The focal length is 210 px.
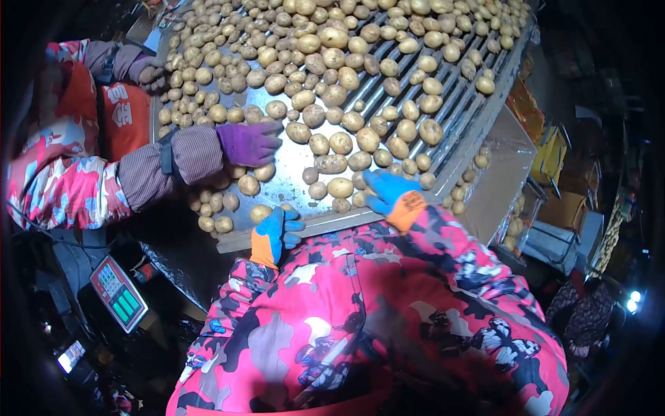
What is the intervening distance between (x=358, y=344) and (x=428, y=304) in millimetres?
79

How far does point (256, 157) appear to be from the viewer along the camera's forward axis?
0.42 m

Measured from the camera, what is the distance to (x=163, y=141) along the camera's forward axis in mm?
318

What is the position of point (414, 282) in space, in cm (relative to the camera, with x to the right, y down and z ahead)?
(8.7, 8.5, 20.5)

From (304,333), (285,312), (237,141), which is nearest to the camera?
(304,333)

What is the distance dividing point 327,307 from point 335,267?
54 millimetres

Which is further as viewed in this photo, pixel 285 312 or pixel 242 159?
pixel 242 159

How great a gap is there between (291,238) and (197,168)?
23.9 centimetres

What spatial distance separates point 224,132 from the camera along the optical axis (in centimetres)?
36.3

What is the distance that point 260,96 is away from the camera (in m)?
0.46

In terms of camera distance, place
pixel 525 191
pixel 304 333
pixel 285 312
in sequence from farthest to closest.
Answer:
1. pixel 525 191
2. pixel 285 312
3. pixel 304 333

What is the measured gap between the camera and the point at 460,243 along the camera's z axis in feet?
1.01

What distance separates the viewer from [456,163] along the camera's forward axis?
0.44m

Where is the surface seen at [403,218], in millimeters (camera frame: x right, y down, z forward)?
(130, 30, 378)

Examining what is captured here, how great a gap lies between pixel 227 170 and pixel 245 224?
0.14 m

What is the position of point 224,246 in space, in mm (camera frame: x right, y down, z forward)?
(-271, 109, 478)

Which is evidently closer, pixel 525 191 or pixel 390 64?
pixel 390 64

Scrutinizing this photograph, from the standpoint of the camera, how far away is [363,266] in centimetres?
22.0

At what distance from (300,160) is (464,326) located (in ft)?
1.49

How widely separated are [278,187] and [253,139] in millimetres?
142

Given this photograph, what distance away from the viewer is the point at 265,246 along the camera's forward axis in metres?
0.40

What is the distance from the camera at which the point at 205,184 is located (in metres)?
0.48
